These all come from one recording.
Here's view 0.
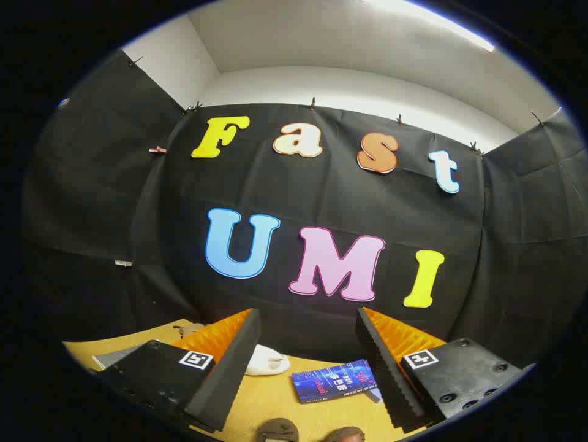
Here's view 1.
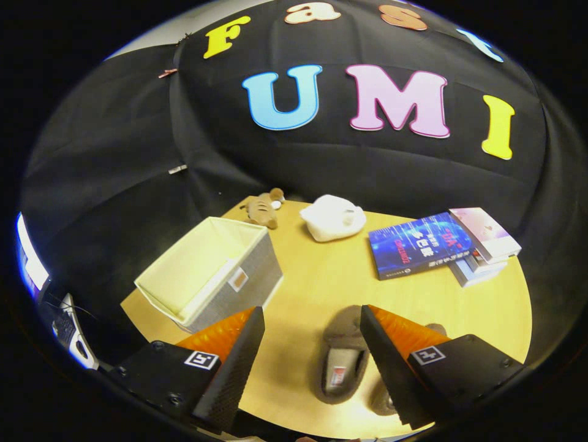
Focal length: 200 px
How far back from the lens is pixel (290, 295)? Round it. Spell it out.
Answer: forty-four centimetres
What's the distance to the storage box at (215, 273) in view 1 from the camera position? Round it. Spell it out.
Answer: fifty-four centimetres
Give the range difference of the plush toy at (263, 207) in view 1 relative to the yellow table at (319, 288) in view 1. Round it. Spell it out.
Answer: twenty-seven centimetres
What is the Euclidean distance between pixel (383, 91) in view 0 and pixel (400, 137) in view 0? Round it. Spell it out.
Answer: forty-nine centimetres
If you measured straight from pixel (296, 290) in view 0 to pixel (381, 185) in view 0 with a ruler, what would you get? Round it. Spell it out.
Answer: sixty-one centimetres
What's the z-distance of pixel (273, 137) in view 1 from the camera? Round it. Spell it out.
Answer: seventy-seven centimetres
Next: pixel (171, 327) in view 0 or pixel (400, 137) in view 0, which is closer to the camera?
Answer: pixel (171, 327) in view 0
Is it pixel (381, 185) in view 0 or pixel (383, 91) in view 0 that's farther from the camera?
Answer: pixel (383, 91) in view 0
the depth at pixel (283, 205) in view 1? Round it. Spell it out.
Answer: eighty-four centimetres
